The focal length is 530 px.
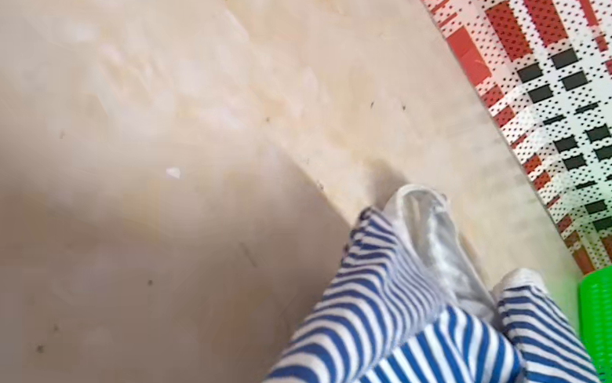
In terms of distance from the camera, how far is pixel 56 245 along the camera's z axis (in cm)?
15.9

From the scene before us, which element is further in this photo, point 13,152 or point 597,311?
point 597,311

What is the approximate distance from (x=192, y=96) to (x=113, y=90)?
40 mm

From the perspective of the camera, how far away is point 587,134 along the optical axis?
0.64 meters

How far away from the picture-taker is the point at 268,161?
25.8 centimetres

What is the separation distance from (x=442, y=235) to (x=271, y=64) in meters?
0.15

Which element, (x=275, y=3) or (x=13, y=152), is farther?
(x=275, y=3)

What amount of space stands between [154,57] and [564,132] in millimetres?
557

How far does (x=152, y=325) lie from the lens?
0.586 ft

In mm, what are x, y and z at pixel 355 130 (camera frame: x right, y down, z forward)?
(28, -33, 335)

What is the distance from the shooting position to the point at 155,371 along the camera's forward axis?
0.17 meters

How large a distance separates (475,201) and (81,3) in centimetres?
36.6

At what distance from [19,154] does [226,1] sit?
14.0cm

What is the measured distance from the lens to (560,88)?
61.2 centimetres

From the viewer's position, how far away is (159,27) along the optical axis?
225 millimetres

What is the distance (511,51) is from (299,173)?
40.3 centimetres

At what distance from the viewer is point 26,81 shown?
0.17 m

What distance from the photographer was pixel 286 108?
28.3 centimetres

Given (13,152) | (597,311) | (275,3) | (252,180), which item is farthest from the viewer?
(597,311)

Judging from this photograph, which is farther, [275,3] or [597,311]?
[597,311]

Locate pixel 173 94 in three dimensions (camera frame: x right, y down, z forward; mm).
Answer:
(-56, -36, 220)

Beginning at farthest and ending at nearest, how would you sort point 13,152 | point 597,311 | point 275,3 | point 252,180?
point 597,311
point 275,3
point 252,180
point 13,152

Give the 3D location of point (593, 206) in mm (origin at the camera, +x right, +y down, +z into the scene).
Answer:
(359, 23, 711)
